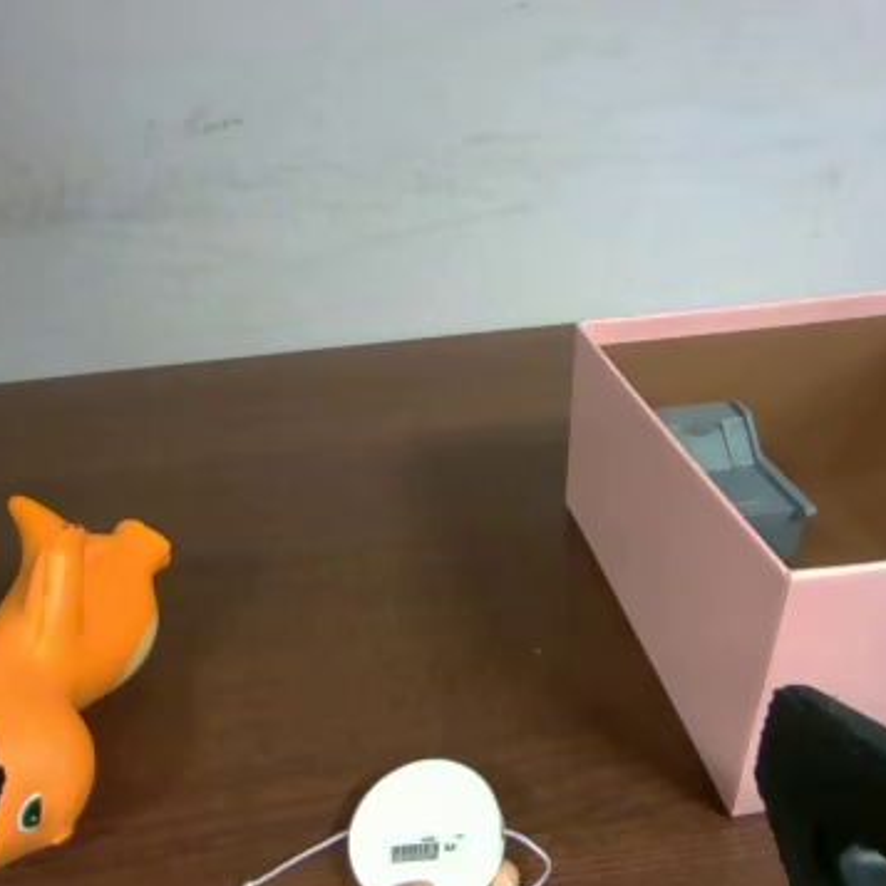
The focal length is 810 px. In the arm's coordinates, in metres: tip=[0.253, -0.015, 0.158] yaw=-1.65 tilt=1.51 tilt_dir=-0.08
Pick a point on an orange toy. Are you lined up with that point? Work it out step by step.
Orange toy: at (60, 646)
Where the gripper would land, going straight down: below the picture
Error right in the picture ≈ -0.120 m
Error up in the picture ≈ 0.142 m
Picture right, in the arm's axes = (cos(yaw), sin(yaw)) = (cos(-1.65), sin(-1.65)) = (-0.079, -0.997)
Picture up, in the arm's axes = (-sin(yaw), cos(yaw)) = (0.997, -0.079)
Move = error right × picture right + error up × picture up = -0.120 × (-0.079, -0.997) + 0.142 × (0.997, -0.079) = (0.151, 0.108) m
Target = tip + move = (0.253, -0.015) + (0.151, 0.108) = (0.404, 0.093) m
Distance to move = √(0.151² + 0.108²) = 0.186 m
Lined up (within 0.02 m)? 0.186 ≥ 0.02, so no
